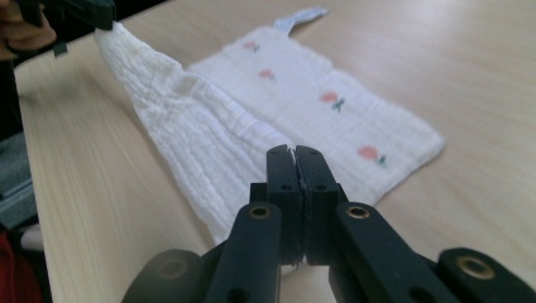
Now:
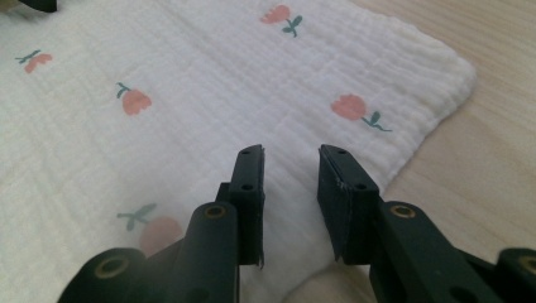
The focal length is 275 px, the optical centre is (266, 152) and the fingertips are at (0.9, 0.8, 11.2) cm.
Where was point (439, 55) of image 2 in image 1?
[424, 130]
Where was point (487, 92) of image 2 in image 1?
[449, 154]
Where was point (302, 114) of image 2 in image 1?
[339, 153]
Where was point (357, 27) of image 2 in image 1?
[377, 109]
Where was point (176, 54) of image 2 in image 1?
[265, 115]
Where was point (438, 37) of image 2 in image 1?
[424, 121]
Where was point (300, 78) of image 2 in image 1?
[340, 135]
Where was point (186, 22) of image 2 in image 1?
[274, 95]
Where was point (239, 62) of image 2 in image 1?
[304, 122]
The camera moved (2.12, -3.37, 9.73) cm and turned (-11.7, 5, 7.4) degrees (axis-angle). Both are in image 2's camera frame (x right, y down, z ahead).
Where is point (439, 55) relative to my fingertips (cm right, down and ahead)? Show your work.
In image 1: (424, 130)
Lens distortion: small
Without the rotation = (424, 130) rotated by (11.7, -5, -7.4) degrees = (392, 55)
Shift in x = 392 - 439 = -47 px
Pixels from centre = 392 - 266 = 126 px
Depth = (focal length * move right - pixels from centre * move ahead) / shift = (275 * 2.12 - 126 * 9.73) / (-47) = (583 - 1225.98) / (-47) = -642.98 / (-47) = 13.7 cm
Right of the camera = (x - centre x) * depth / focal length = (439 - 266) * 13.7 / 275 = 8.6 cm
Down from the camera = (y - centre y) * depth / focal length = (55 - 152) * 13.7 / 275 = -4.8 cm
From the fingertips = (right, down, depth) - fingertips = (8.6, -4.8, 13.7) - (0.9, 0.8, 11.2) = (7.7, -5.6, 2.5) cm
Between the fingers? no
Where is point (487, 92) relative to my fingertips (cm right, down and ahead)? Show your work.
In image 1: (449, 154)
Lens distortion: small
Without the rotation = (449, 154) rotated by (11.7, -5, -7.4) degrees = (416, 77)
Shift in x = 416 - 487 = -71 px
Pixels from centre = 416 - 266 = 150 px
Depth = (focal length * move right - pixels from centre * move ahead) / shift = (275 * 2.12 - 150 * 9.73) / (-71) = (583 - 1459.5) / (-71) = -876.5 / (-71) = 12.3 cm
Right of the camera = (x - centre x) * depth / focal length = (487 - 266) * 12.3 / 275 = 9.9 cm
Down from the camera = (y - centre y) * depth / focal length = (92 - 152) * 12.3 / 275 = -2.7 cm
From the fingertips = (right, down, depth) - fingertips = (9.9, -2.7, 12.3) - (0.9, 0.8, 11.2) = (9.0, -3.5, 1.1) cm
Between the fingers? no
